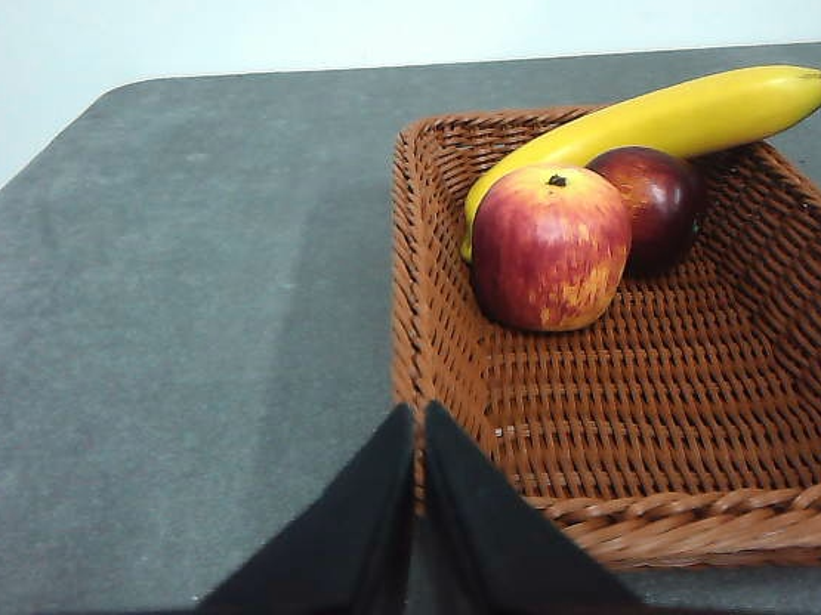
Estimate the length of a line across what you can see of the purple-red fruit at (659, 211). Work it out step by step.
True size ≈ 5.6 cm
Opposite edges: (633, 149), (677, 254)
Apparent size = √((677 - 633)² + (254 - 149)²) = 114 px
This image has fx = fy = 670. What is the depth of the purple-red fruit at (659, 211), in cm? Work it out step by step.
Depth = focal length · true size / apparent size = 670 · 5.6 / 114 = 32.9 cm
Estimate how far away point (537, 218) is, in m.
0.278
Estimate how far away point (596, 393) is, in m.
0.282
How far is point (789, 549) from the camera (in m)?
0.188
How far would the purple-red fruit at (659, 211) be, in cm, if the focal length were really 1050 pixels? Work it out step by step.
Depth = focal length · true size / apparent size = 1050 · 5.6 / 114 = 51.6 cm
